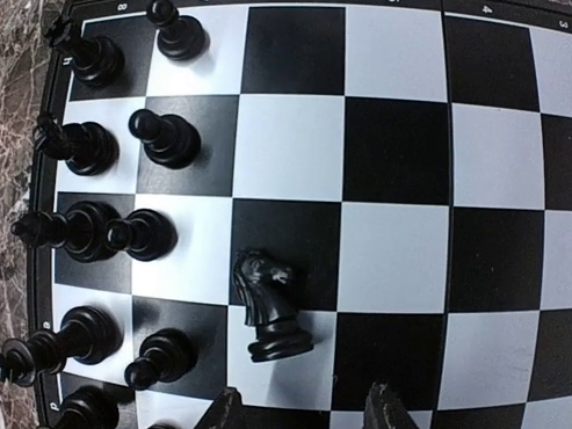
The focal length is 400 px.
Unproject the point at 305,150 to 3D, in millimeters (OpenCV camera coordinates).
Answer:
(6, -19, 114)

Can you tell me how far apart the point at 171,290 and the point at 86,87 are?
7.6cm

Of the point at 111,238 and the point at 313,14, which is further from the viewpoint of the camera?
the point at 313,14

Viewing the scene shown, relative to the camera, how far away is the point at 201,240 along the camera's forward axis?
11.6cm

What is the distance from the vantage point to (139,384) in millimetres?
93

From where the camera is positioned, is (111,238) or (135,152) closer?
(111,238)

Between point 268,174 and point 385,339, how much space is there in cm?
5.9

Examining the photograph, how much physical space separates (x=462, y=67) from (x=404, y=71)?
19 millimetres

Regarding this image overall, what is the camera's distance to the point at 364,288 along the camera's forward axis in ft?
0.36

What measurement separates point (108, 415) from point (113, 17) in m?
0.14

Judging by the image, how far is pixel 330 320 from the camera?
0.364ft

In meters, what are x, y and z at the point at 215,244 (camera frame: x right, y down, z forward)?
(-0.021, 0.009, 0.115)

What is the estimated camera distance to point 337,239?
0.11 metres

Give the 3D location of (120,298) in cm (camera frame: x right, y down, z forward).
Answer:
(-5.3, 2.7, 11.8)

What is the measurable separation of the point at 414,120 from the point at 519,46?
0.05m

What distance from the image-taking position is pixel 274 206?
0.11 metres

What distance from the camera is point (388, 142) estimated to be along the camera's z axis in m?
0.11

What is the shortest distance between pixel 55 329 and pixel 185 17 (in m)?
0.11

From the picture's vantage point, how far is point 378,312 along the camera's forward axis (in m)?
0.11

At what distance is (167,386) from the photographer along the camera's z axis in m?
0.12

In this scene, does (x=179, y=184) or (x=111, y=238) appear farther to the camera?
(x=179, y=184)
